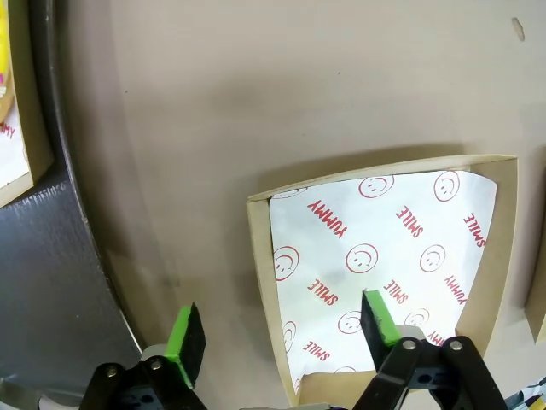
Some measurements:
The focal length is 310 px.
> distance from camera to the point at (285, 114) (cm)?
14.2
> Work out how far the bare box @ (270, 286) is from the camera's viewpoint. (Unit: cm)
14.7
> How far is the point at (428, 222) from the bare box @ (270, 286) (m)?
0.094
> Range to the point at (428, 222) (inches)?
6.2
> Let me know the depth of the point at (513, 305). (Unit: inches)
7.1
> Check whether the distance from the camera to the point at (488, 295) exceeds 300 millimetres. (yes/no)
No
